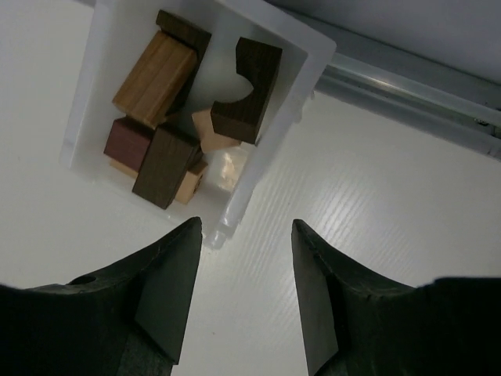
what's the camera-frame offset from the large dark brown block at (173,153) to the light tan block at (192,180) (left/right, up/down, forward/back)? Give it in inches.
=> right: 0.3 inches / down: 0.7 inches / forward: 0.9 inches
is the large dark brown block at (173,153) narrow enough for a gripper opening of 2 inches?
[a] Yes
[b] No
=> [a]
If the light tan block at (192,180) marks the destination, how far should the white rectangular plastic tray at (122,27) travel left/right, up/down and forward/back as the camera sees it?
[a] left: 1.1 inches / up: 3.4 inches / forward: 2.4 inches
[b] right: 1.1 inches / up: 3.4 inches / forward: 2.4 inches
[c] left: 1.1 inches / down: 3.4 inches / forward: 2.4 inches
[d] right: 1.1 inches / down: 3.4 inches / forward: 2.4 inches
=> [d]
